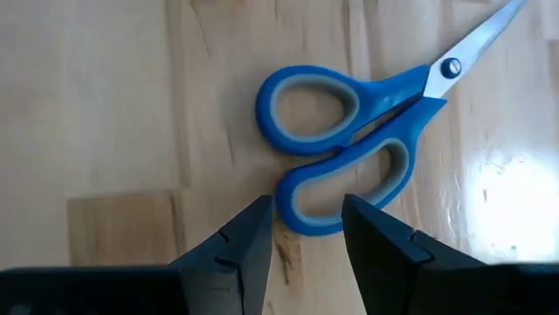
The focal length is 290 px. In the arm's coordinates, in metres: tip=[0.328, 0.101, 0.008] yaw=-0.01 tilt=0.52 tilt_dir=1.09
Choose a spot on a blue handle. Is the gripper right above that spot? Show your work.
Blue handle: at (369, 99)
Spot straight below the gripper: (300, 204)
Offset right in the picture ≈ 0.033 m
Offset up in the picture ≈ 0.048 m
Picture right, in the arm's axes = (cos(yaw), sin(yaw)) = (cos(-0.01), sin(-0.01)) = (1.000, -0.010)
Picture up, in the arm's axes = (-sin(yaw), cos(yaw)) = (0.010, 1.000)
Move = offset right × picture right + offset up × picture up = 0.033 × (1.000, -0.010) + 0.048 × (0.010, 1.000) = (0.033, 0.048) m
New position = tip + move = (0.328, 0.101) + (0.033, 0.048) = (0.361, 0.149) m
Distance to move = √(0.033² + 0.048²) = 0.058 m
Lined up (within 0.02 m)? 0.058 ≥ 0.02, so no
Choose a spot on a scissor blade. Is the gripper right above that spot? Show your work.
Scissor blade: at (468, 49)
Spot straight below the gripper: (300, 204)
Offset right in the picture ≈ 0.098 m
Offset up in the picture ≈ 0.084 m
Picture right, in the arm's axes = (cos(yaw), sin(yaw)) = (cos(-0.01), sin(-0.01)) = (1.000, -0.010)
Picture up, in the arm's axes = (-sin(yaw), cos(yaw)) = (0.010, 1.000)
Move = offset right × picture right + offset up × picture up = 0.098 × (1.000, -0.010) + 0.084 × (0.010, 1.000) = (0.099, 0.083) m
New position = tip + move = (0.328, 0.101) + (0.099, 0.083) = (0.427, 0.184) m
Distance to move = √(0.099² + 0.083²) = 0.129 m
Lined up (within 0.02 m)? 0.129 ≥ 0.02, so no
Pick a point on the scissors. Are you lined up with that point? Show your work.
Scissors: at (414, 90)
Spot straight below the gripper: (300, 204)
Offset right in the picture ≈ 0.057 m
Offset up in the picture ≈ 0.056 m
Picture right, in the arm's axes = (cos(yaw), sin(yaw)) = (cos(-0.01), sin(-0.01)) = (1.000, -0.010)
Picture up, in the arm's axes = (-sin(yaw), cos(yaw)) = (0.010, 1.000)
Move = offset right × picture right + offset up × picture up = 0.057 × (1.000, -0.010) + 0.056 × (0.010, 1.000) = (0.058, 0.055) m
New position = tip + move = (0.328, 0.101) + (0.058, 0.055) = (0.386, 0.156) m
Distance to move = √(0.058² + 0.055²) = 0.080 m
Lined up (within 0.02 m)? 0.080 ≥ 0.02, so no
